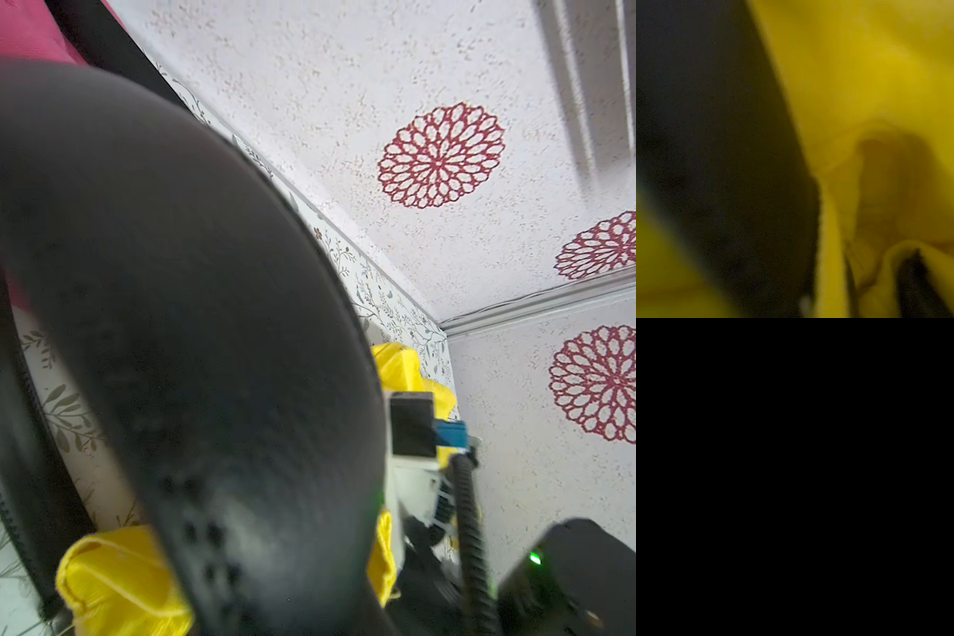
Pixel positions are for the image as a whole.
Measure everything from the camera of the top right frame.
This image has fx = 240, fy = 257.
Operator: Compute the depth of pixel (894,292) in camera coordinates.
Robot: I'd say 7.6 cm.
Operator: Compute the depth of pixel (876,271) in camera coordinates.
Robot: I'd say 8.8 cm.
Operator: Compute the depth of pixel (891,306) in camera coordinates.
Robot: I'd say 7.8 cm.
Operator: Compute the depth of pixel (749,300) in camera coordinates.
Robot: I'd say 5.9 cm.
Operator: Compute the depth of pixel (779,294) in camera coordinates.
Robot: I'd say 5.9 cm.
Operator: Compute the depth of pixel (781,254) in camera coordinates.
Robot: I'd say 6.2 cm.
